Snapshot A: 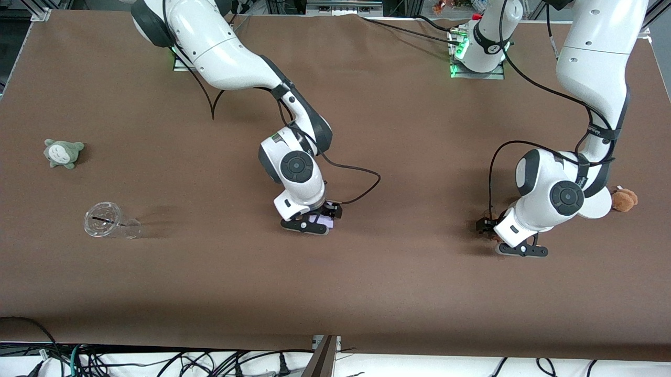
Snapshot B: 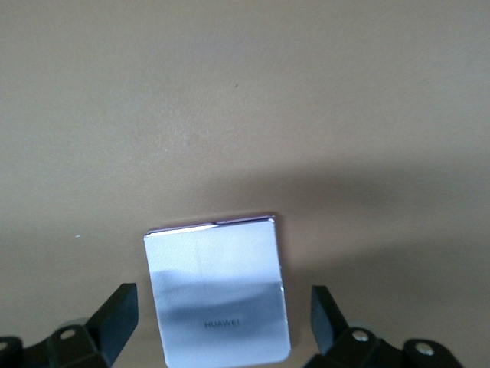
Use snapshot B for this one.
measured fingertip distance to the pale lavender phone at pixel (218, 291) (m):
0.006
